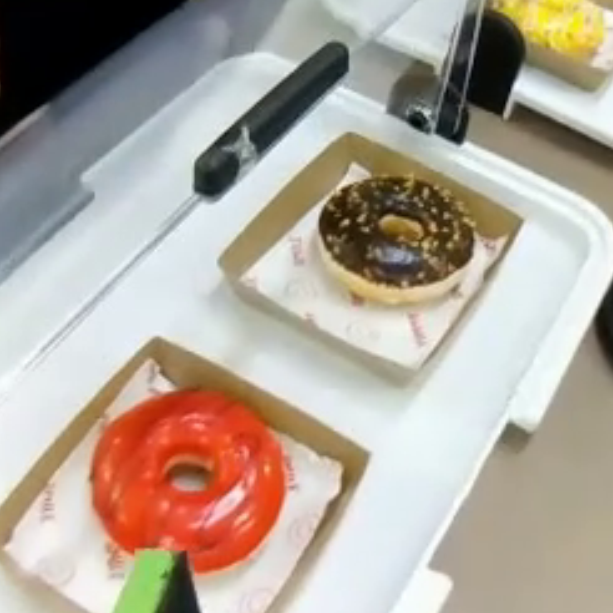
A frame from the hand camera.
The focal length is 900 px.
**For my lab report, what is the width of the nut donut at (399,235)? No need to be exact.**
4 inches

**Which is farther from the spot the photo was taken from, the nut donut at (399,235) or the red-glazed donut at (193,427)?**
the nut donut

